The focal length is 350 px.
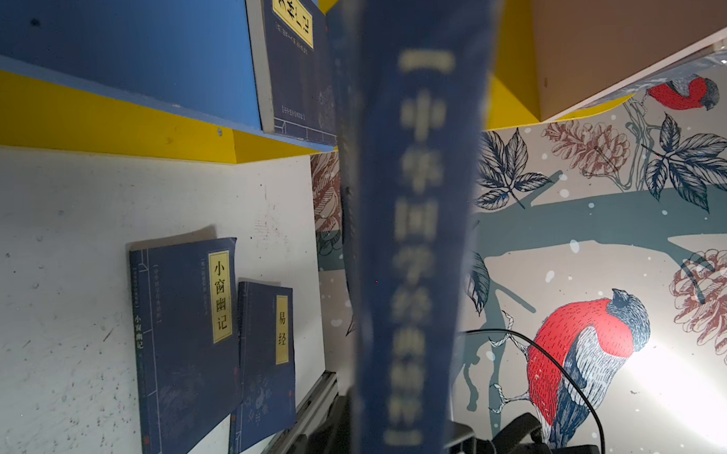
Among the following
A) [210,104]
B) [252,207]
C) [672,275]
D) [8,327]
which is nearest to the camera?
[210,104]

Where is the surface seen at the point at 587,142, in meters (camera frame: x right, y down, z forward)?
(0.470, -0.167, 0.706)

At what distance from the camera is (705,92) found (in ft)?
2.158

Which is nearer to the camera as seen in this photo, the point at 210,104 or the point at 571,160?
the point at 210,104

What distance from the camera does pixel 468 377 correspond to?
77.1cm

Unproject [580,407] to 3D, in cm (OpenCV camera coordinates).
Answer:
(44.1, 33.9, 72.3)

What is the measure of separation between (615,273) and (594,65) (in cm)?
58.4

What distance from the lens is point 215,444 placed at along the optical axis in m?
0.417

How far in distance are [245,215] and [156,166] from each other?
0.537ft

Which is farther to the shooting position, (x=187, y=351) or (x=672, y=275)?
(x=672, y=275)

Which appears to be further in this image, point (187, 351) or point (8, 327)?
point (187, 351)

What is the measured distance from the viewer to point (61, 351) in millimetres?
261

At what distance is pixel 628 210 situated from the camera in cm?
68.7

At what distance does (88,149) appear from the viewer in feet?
0.888

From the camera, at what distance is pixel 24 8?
11.2 cm

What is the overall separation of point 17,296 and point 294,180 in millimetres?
476

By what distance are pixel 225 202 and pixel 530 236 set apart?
59.5cm

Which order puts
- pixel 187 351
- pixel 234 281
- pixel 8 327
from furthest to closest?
pixel 234 281 > pixel 187 351 > pixel 8 327

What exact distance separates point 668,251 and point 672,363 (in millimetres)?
204

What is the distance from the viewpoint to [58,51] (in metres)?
0.122

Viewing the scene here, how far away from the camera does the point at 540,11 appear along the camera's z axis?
0.354 metres

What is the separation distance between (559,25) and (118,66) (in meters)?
0.352

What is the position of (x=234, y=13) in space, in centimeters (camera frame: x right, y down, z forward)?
(-8.7, -13.6, 23.4)
